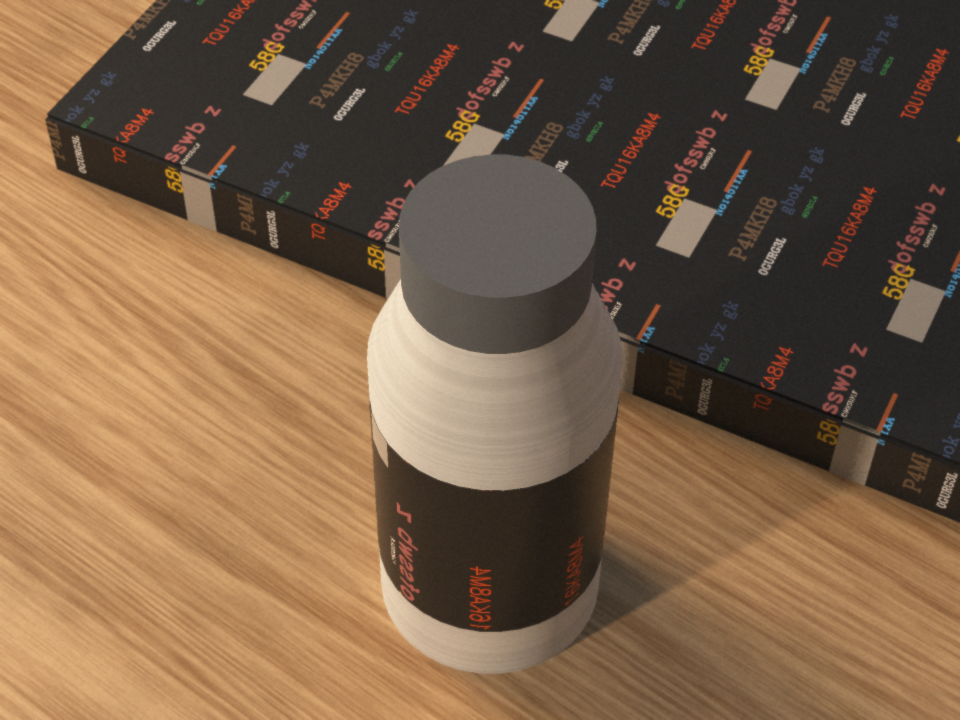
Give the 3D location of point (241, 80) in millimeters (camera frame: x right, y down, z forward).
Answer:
(-55, -64, 420)

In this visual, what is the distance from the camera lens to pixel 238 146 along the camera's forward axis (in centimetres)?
40.6

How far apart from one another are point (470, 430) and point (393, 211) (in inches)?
4.59

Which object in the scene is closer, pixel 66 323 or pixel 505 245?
pixel 505 245

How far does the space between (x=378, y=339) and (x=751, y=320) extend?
10.6 cm

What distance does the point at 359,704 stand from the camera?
337 millimetres

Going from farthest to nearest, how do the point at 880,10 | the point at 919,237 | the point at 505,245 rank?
the point at 880,10
the point at 919,237
the point at 505,245

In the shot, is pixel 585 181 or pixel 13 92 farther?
pixel 13 92

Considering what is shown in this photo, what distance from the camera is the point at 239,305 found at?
1.308ft

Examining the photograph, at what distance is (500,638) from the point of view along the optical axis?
1.088 ft

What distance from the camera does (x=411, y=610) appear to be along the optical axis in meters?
0.335

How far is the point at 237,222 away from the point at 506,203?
13.8 centimetres

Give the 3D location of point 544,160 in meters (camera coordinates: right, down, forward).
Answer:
(0.014, -0.044, 0.404)

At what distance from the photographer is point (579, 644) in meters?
0.345

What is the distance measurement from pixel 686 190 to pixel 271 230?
91mm

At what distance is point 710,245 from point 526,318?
0.406 feet

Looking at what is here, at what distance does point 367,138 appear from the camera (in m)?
0.408

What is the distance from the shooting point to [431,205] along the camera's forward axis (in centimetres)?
28.0

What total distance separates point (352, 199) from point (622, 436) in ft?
0.257

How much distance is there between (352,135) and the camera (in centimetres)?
40.9

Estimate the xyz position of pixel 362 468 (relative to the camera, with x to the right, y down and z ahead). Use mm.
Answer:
(-24, 22, 371)

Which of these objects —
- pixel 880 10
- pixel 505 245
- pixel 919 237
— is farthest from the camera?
pixel 880 10
